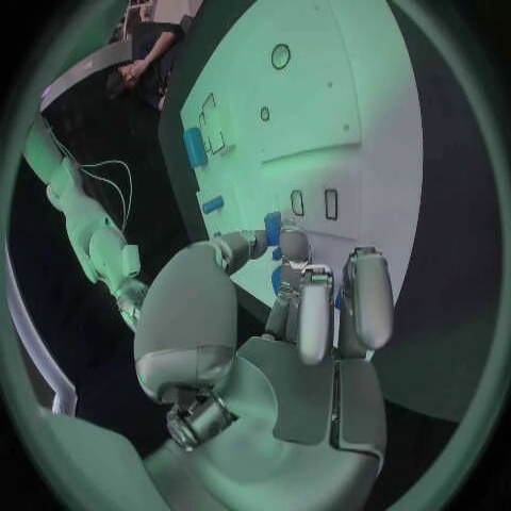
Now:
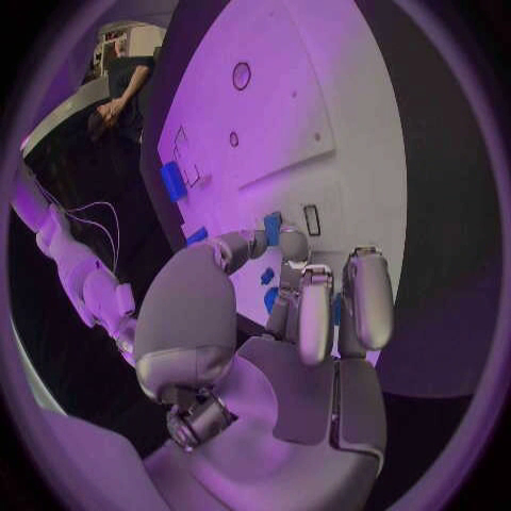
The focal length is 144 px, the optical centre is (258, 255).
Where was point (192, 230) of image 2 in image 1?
[207, 198]
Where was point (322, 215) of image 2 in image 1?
[340, 201]
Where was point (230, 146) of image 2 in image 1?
[260, 120]
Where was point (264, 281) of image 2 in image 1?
[275, 257]
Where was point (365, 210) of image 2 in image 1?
[381, 205]
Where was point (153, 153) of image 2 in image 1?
[175, 118]
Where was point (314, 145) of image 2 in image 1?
[342, 134]
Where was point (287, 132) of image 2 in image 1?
[319, 117]
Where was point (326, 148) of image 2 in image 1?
[353, 139]
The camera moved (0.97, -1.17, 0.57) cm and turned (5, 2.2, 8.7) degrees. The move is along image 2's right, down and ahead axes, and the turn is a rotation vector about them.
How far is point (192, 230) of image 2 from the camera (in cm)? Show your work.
Match in image 1: (207, 198)
Lens distortion: too large to triangulate
Depth ≈ 30.1 cm
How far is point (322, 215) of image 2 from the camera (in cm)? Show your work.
Match in image 1: (340, 201)
Lens distortion: too large to triangulate
Depth ≈ 11.3 cm
